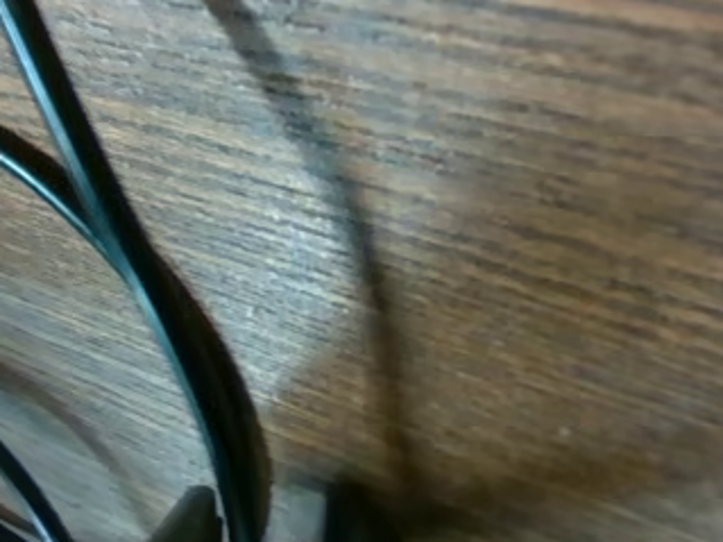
What is the distance between the camera and pixel <200, 69> (metres)? No need to be exact. Digits only.
0.07
Depth to pixel <189, 391>, please. (in metres) No need to be exact. Digits only.
0.09
Give the depth of pixel <159, 75> relative to the camera. (in metres) No need to be exact. Digits only.
0.07
Depth estimate for pixel <225, 280>, please. (in metres) No need to be exact. Digits only.
0.08
